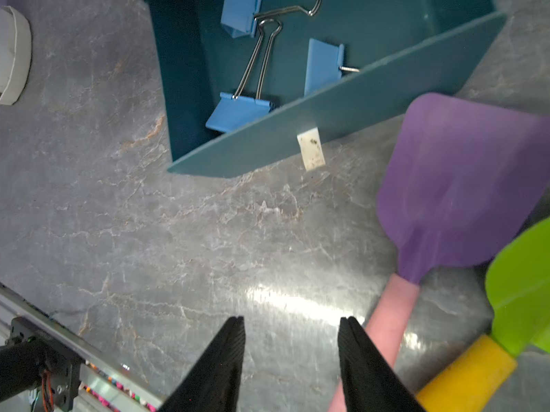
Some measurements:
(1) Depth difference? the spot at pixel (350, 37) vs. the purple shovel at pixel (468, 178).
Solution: 0.043 m
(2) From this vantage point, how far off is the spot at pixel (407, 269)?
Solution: 0.139 m
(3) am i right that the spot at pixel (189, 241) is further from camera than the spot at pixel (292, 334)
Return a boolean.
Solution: true
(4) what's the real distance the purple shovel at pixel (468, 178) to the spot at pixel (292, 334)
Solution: 0.157 m
